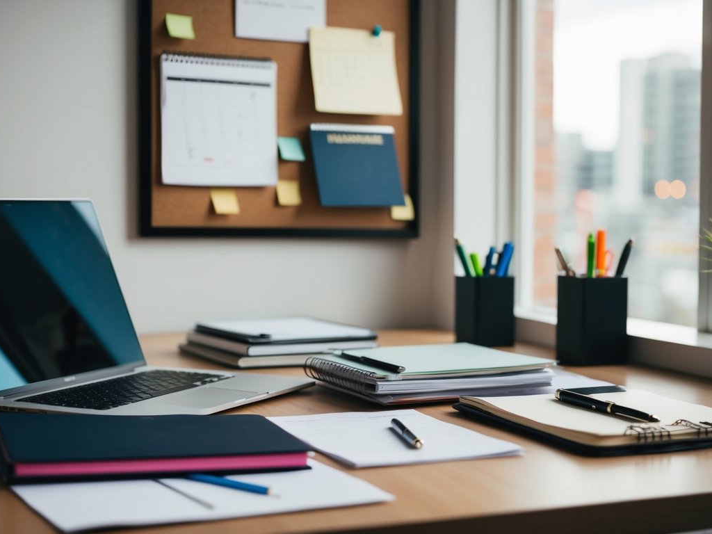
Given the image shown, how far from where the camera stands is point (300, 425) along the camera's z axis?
0.85m

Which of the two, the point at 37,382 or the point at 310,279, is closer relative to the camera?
the point at 37,382

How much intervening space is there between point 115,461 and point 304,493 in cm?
16

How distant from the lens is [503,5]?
1.76m

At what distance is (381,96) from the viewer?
1.74 meters

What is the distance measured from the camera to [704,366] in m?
1.17

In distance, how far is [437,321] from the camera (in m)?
1.80

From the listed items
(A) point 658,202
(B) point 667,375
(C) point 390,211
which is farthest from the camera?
(C) point 390,211

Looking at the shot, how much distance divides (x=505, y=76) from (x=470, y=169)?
0.22 metres

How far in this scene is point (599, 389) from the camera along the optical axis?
95cm

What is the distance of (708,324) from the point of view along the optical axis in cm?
130

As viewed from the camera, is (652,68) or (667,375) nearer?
(667,375)

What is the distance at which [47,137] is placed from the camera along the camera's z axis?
1.52 m

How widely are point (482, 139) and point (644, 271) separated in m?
0.46

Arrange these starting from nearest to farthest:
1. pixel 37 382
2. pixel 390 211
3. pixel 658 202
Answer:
pixel 37 382
pixel 658 202
pixel 390 211

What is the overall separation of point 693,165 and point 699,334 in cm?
28

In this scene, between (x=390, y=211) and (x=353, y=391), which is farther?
(x=390, y=211)

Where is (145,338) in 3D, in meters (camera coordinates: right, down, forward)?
(-0.41, 0.14, 1.57)

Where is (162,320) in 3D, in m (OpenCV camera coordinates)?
(-0.40, 0.11, 1.63)

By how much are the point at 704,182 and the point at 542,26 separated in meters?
0.64

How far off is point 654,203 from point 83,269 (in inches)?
40.6

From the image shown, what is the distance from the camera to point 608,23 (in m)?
1.61

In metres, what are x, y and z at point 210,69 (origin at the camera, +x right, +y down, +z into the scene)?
(-0.29, -0.40, 1.61)
